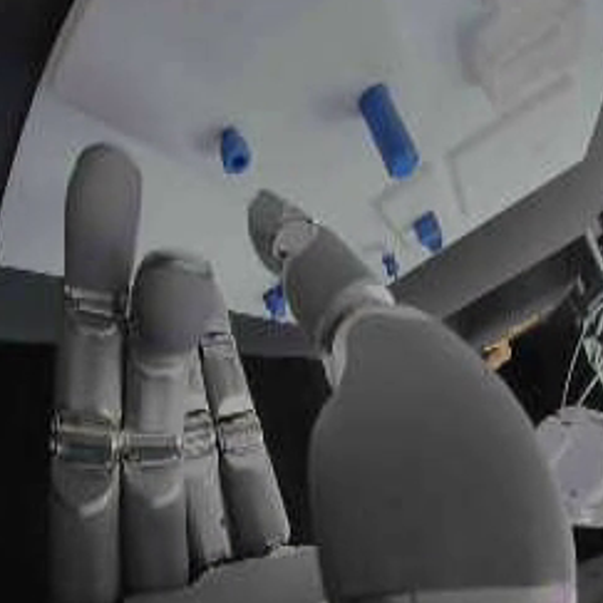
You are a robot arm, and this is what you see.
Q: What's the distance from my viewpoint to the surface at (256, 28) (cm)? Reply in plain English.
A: 11.9 cm or so.
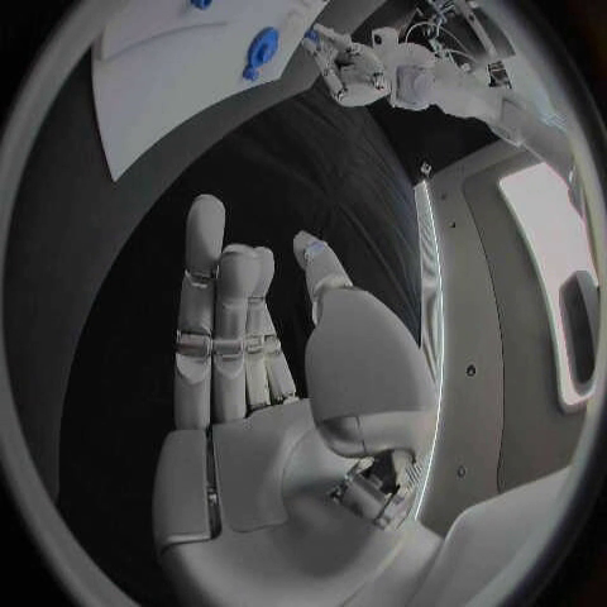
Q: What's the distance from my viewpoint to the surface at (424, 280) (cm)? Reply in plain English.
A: 180.3 cm or so.
